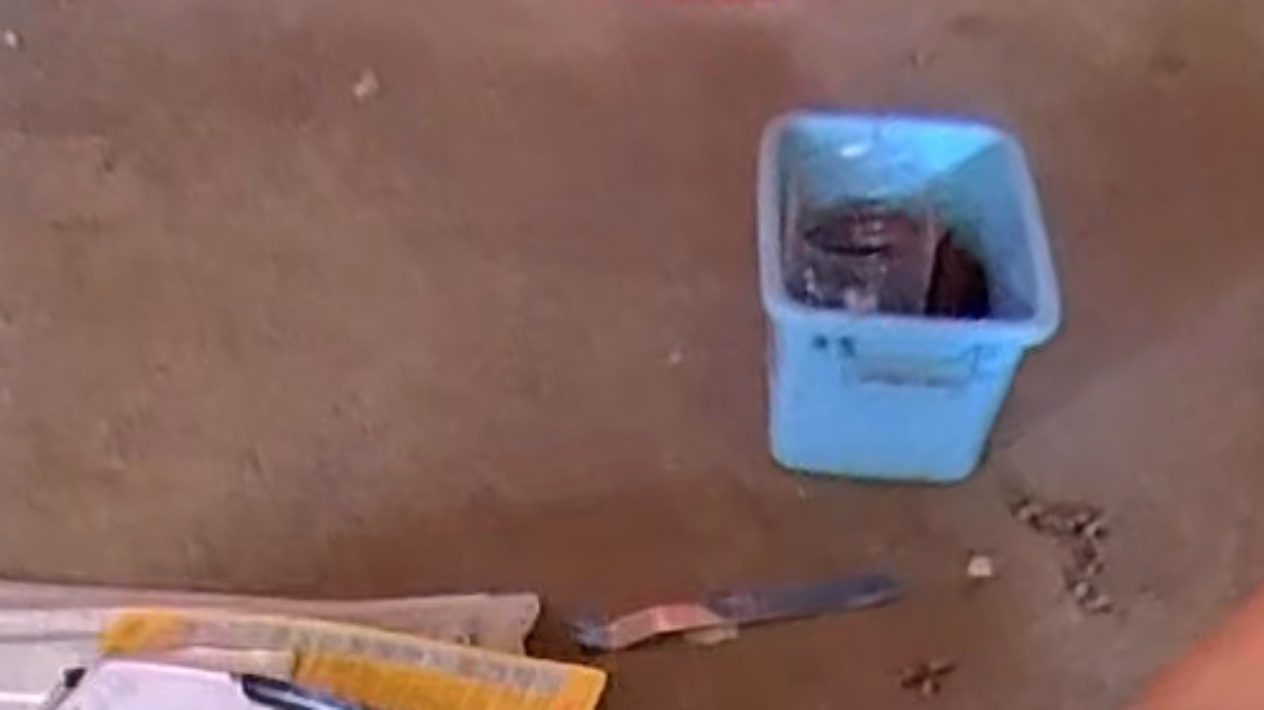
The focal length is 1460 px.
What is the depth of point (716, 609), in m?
0.966
